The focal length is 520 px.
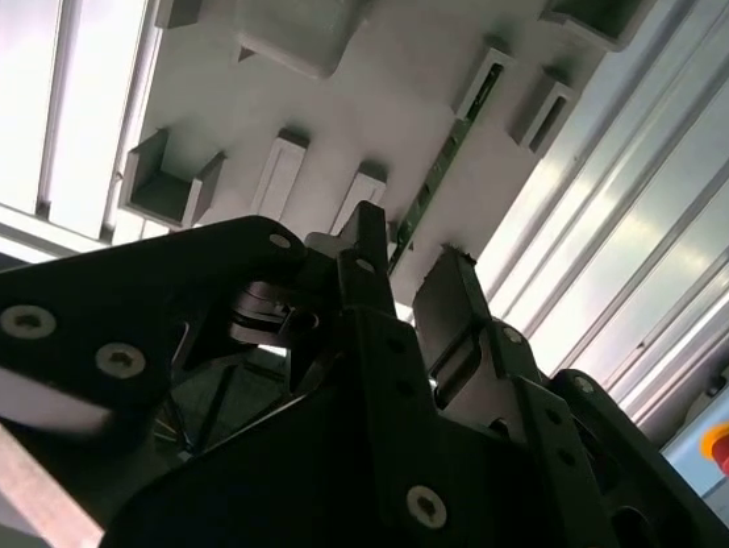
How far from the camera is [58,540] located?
62 millimetres

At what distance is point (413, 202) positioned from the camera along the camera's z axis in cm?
30.1

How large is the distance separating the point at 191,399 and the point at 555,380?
1.440 m

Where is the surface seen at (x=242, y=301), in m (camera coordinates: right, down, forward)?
(-0.024, 0.005, 0.104)

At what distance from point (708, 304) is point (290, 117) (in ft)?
0.963

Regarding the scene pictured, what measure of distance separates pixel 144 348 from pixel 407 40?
23.3 centimetres

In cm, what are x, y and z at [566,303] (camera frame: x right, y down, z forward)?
(13.4, 2.0, 34.3)

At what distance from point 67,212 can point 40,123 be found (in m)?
0.055

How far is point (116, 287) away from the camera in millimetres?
78

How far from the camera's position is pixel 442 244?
12.39 inches

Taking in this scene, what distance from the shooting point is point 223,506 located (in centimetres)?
6.0

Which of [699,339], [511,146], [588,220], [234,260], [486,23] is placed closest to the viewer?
[234,260]

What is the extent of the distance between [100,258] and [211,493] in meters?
0.042

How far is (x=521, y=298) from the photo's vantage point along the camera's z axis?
13.48 inches

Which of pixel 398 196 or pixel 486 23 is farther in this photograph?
pixel 398 196

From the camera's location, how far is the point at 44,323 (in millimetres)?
67

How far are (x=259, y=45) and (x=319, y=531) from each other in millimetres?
119

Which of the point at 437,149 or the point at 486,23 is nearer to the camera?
the point at 486,23

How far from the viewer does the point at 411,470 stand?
6.7cm

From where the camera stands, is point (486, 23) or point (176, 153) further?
point (176, 153)

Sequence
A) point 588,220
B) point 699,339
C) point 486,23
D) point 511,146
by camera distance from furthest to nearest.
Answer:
1. point 699,339
2. point 588,220
3. point 511,146
4. point 486,23

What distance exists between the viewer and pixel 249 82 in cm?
27.2

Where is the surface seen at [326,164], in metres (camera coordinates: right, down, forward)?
(-0.021, -0.061, 0.292)
